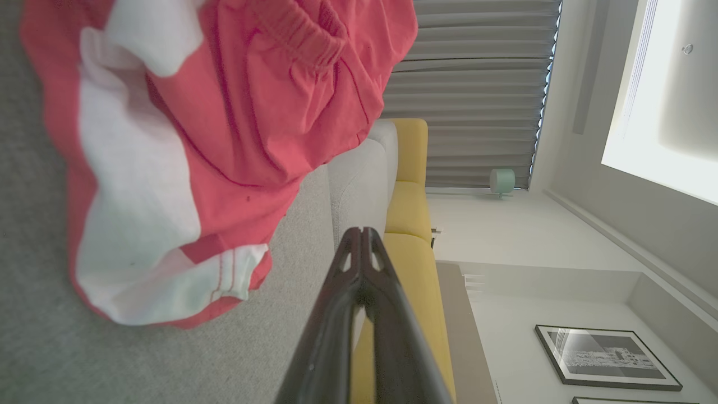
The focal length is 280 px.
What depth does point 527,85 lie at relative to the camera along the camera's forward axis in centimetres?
317.4

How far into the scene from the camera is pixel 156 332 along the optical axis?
0.414 ft

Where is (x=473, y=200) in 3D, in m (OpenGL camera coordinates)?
(1.365, 0.170, -3.281)

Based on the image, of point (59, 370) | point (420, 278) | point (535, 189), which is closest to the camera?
point (59, 370)

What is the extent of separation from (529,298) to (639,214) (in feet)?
3.874

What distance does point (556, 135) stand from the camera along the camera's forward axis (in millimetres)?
3289

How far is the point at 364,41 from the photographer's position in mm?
164

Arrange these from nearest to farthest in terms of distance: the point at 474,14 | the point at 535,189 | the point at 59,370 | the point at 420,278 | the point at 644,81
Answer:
the point at 59,370 → the point at 420,278 → the point at 644,81 → the point at 474,14 → the point at 535,189

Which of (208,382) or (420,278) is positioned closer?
(208,382)

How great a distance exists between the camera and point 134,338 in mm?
116

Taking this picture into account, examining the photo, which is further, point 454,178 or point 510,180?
point 454,178

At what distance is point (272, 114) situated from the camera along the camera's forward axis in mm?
123

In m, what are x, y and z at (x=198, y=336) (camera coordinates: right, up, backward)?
(-0.090, -0.068, -0.151)

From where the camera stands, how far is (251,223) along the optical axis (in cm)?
14.8

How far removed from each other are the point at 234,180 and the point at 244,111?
3.2cm

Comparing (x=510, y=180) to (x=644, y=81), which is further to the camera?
(x=510, y=180)

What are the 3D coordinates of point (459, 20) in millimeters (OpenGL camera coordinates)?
(1135, 2204, -3032)

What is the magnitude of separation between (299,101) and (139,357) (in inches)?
5.39

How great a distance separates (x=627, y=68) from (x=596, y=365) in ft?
7.971

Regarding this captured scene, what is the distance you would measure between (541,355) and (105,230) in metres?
2.080

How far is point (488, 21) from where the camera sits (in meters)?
2.993

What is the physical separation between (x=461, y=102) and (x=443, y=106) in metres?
0.223

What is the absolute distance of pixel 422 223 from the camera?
1942 millimetres
